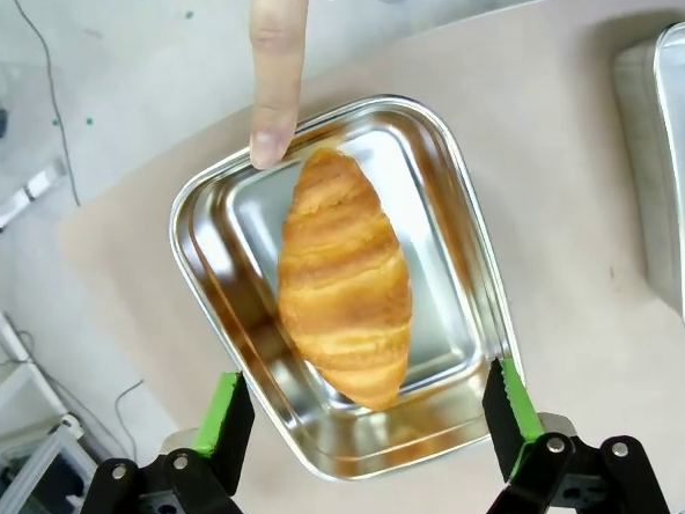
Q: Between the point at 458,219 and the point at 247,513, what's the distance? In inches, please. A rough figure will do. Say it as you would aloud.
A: Twelve inches.
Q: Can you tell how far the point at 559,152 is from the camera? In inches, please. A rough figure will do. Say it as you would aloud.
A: Eight inches.
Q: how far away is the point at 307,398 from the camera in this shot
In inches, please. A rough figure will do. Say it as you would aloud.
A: Ten inches.
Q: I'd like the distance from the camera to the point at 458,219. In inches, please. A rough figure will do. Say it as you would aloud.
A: Eight inches.
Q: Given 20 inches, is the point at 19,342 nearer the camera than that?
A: No.
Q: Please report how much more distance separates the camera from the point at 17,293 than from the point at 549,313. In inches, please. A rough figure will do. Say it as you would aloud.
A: Thirty-nine inches.
